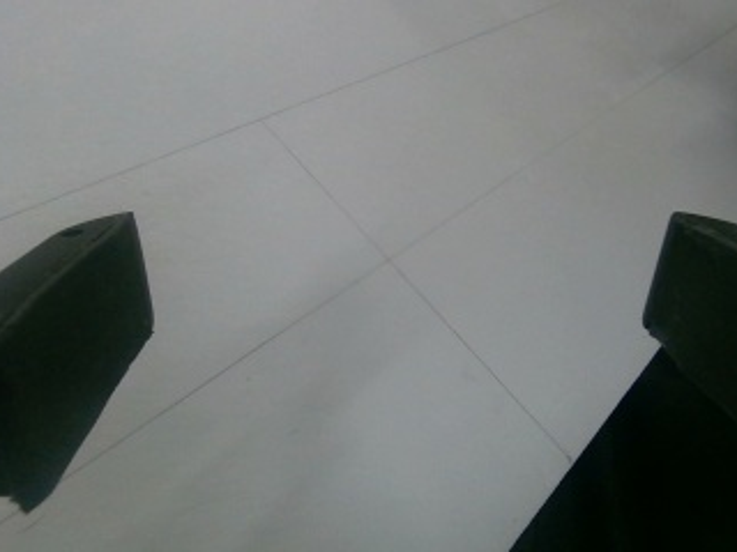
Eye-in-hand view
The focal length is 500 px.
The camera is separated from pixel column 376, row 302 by 8.0 in.
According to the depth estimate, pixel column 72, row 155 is 7.9 in from the camera.
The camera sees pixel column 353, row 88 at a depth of 10.5 in.
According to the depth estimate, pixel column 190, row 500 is 5.9 in from the camera.
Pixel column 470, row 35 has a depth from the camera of 12.7 in.
